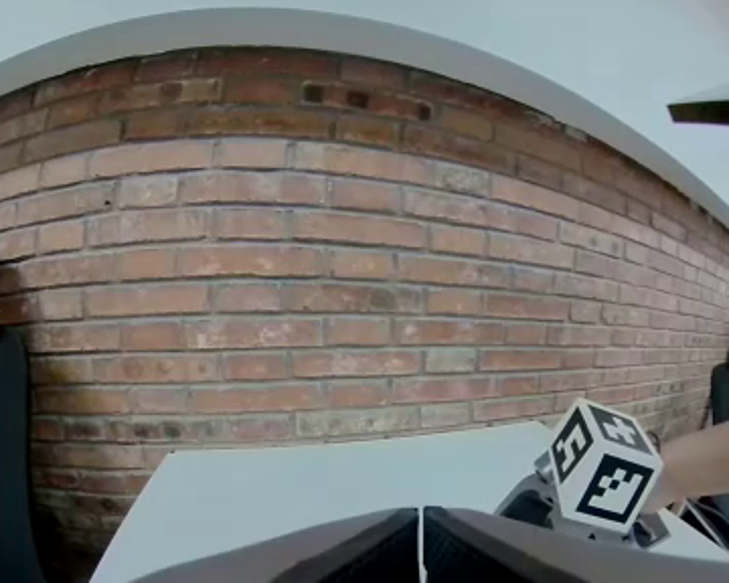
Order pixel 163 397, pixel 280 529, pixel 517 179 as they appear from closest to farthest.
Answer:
pixel 280 529
pixel 163 397
pixel 517 179

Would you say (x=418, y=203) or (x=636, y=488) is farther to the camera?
(x=418, y=203)

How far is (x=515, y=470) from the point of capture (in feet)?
1.442

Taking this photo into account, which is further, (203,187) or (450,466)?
(203,187)

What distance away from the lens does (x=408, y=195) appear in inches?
22.07

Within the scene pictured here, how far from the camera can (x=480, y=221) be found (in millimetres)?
585

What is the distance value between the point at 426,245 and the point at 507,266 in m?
0.183

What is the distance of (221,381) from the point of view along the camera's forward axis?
52.2 cm

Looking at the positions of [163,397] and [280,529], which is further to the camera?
[163,397]

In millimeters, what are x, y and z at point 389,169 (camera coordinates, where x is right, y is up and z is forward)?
(41, 220, 553)

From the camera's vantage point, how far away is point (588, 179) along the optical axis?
62.4 centimetres

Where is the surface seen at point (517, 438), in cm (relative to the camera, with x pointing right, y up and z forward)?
(33.2, -31.3, 55.9)

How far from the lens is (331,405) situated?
1.809 ft

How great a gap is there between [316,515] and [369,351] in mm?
296

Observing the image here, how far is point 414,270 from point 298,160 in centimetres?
27.5

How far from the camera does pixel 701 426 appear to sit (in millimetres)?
815

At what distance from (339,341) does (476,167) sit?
1.401 feet

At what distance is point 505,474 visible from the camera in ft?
1.402

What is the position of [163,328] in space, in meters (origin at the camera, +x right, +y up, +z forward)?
(-0.353, -0.050, 0.505)

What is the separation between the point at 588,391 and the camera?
65.6 centimetres

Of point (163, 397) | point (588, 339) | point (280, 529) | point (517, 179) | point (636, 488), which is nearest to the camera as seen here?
point (636, 488)

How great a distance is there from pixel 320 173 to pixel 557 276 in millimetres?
537

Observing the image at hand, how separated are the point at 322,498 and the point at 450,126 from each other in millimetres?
688
